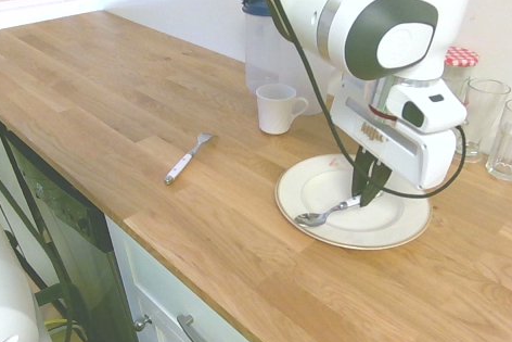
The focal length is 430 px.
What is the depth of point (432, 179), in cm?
51.8
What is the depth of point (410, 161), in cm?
53.4
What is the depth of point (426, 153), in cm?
50.2
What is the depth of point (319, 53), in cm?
46.9
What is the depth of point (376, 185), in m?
0.616
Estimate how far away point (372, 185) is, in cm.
61.7
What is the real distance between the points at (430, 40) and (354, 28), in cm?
9.0
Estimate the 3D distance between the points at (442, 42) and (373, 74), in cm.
9.9
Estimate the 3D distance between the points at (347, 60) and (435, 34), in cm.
9.5
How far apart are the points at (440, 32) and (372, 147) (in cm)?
17.2
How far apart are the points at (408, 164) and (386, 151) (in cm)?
3.8
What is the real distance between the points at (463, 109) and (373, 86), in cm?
10.6
